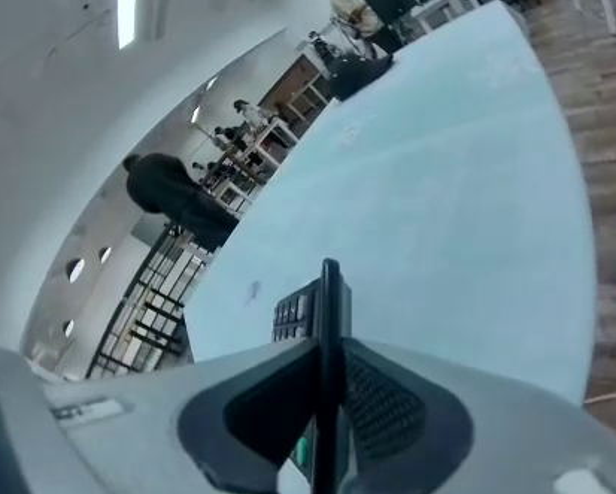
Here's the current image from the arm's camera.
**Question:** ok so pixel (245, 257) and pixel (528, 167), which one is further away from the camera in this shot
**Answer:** Pixel (245, 257).

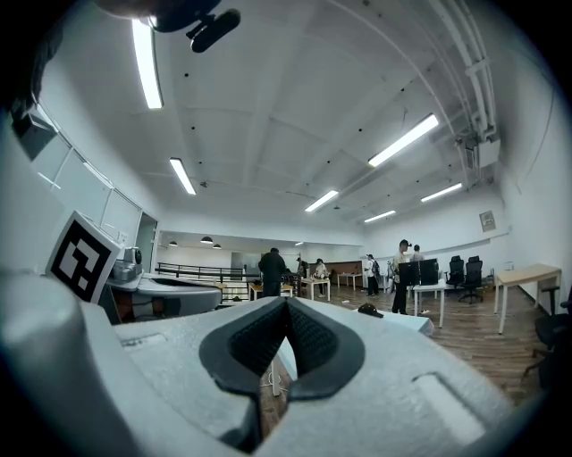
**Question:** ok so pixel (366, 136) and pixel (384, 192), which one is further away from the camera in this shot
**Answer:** Pixel (384, 192).

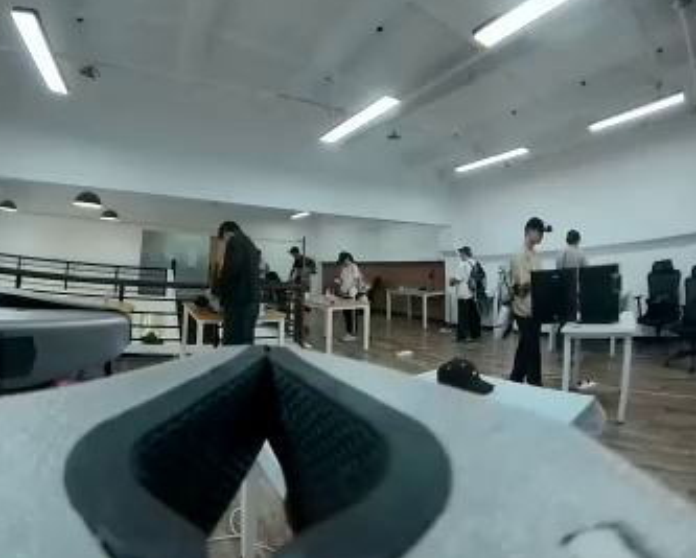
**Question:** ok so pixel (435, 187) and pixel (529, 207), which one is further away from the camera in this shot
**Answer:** Pixel (435, 187).

